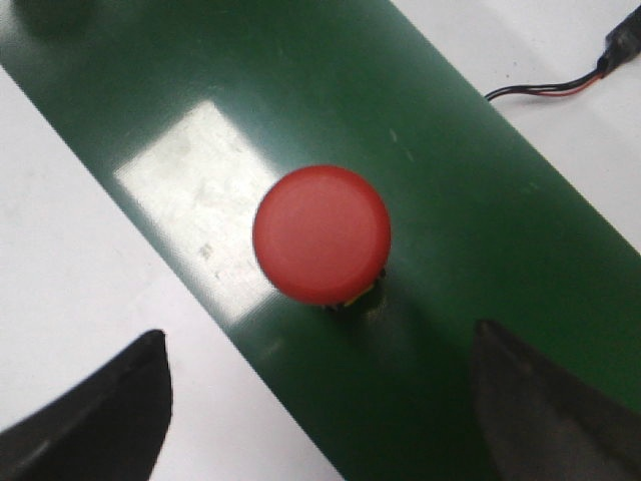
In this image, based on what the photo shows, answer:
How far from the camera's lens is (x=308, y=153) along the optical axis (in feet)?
0.696

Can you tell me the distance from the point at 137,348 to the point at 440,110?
16.1 cm

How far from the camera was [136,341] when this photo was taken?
0.106 meters

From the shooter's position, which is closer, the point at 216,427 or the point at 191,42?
the point at 191,42

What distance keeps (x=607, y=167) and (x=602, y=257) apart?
0.095m

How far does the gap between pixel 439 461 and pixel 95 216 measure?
21.9cm

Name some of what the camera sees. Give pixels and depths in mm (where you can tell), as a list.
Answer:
- red-black cable (561, 89)
- red cap (321, 235): 99 mm

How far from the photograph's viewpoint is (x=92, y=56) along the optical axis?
22.3 cm

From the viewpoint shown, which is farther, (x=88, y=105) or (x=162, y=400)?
(x=88, y=105)

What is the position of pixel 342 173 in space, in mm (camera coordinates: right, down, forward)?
(5, -11, 103)

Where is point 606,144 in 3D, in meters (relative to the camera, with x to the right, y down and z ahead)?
(0.159, -0.046, 0.273)

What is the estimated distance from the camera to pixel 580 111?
0.277 m

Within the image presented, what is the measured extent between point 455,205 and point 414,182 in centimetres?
2.0

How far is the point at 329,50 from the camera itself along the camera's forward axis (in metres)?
0.218

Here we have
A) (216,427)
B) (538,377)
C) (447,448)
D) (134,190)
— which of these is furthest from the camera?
(216,427)

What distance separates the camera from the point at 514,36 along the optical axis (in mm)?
284

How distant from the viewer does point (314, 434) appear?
0.196 metres

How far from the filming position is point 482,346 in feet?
0.352
